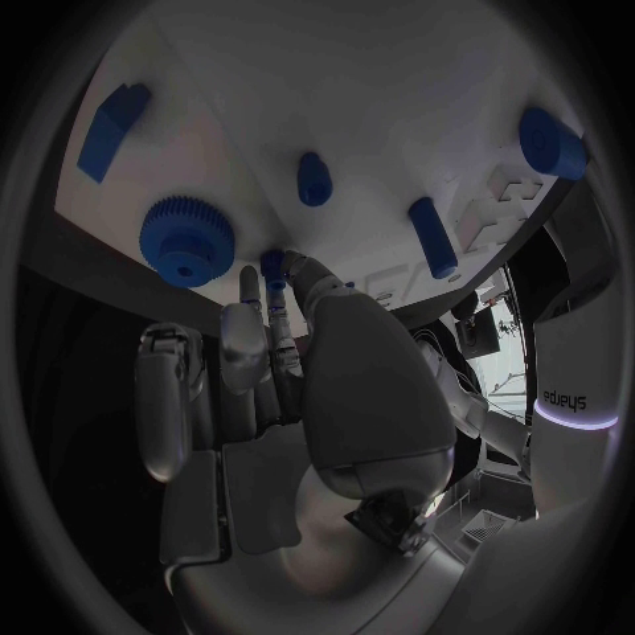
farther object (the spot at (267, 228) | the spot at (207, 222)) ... the spot at (267, 228)
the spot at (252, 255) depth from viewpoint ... 12.7 cm
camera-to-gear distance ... 7.8 cm
